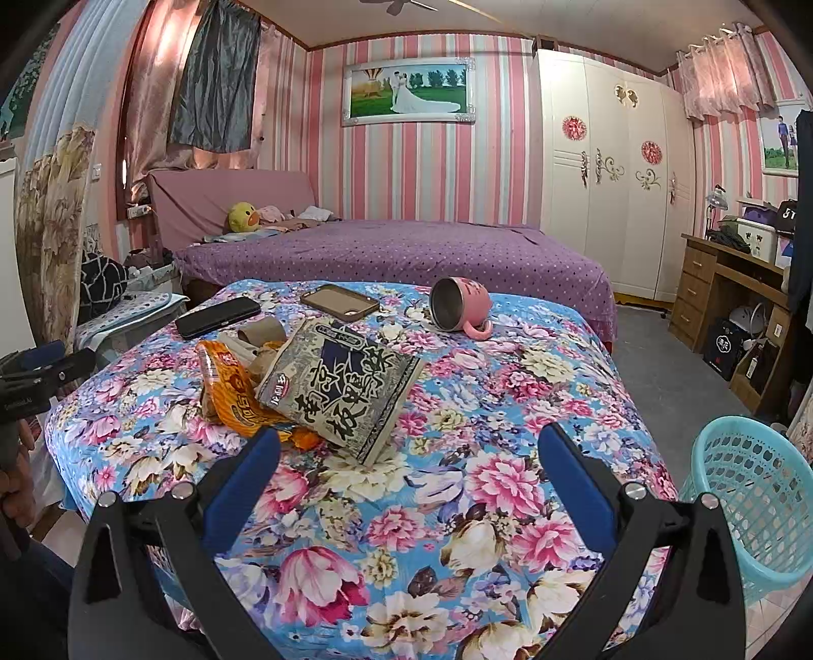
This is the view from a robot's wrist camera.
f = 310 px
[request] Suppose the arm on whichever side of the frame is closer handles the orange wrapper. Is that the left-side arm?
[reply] Yes
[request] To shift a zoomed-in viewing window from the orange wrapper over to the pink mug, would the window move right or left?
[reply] Right
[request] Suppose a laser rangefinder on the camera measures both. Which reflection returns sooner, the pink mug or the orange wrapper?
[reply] The orange wrapper
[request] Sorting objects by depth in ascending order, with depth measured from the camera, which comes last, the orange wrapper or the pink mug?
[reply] The pink mug
